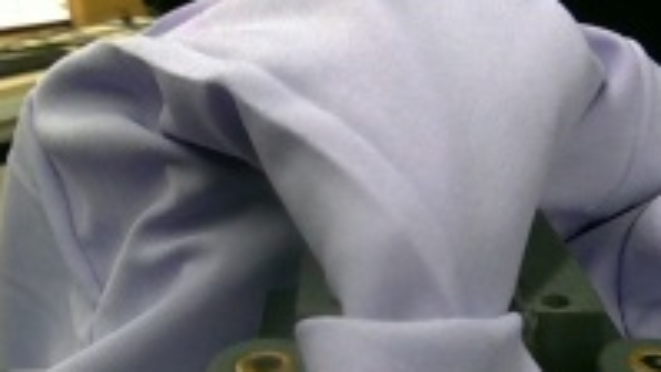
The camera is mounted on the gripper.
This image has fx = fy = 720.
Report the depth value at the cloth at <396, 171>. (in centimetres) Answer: Around 8.7 centimetres.
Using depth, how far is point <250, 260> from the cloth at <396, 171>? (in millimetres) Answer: Around 29 millimetres.
